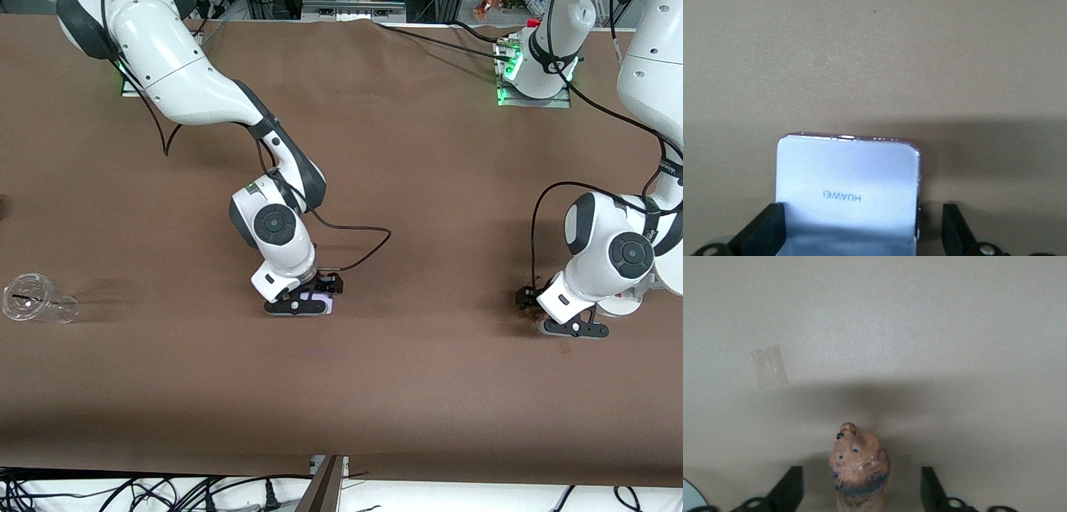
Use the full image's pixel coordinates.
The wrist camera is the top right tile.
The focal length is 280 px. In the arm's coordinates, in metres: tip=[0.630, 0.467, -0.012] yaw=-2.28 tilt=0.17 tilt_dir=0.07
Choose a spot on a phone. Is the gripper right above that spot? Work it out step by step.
Phone: at (847, 195)
Where the gripper would land: (866, 211)
Error right in the picture ≈ -0.006 m
Error up in the picture ≈ 0.016 m
Picture right, in the arm's axes = (cos(yaw), sin(yaw)) = (cos(-2.28), sin(-2.28)) = (-0.651, -0.759)
Picture up, in the arm's axes = (-sin(yaw), cos(yaw)) = (0.759, -0.651)
Move = error right × picture right + error up × picture up = -0.006 × (-0.651, -0.759) + 0.016 × (0.759, -0.651) = (0.016, -0.006) m
New position = tip + move = (0.630, 0.467) + (0.016, -0.006) = (0.646, 0.461) m
Distance to move = √(0.016² + (-0.006)²) = 0.017 m
Lined up (within 0.02 m)? 0.017 < 0.02, so yes
